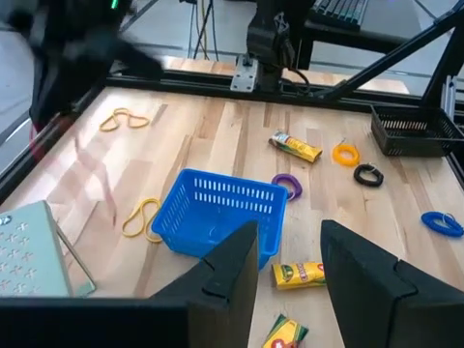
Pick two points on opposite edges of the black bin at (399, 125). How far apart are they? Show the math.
Real size ≈ 16.4 cm
Edge pixels: (372, 130), (462, 133)
Size in the image = √((462 − 372)² + (133 − 130)²) = 90 px
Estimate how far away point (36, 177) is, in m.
0.483
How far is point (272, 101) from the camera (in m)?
0.701
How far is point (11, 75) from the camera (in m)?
2.364
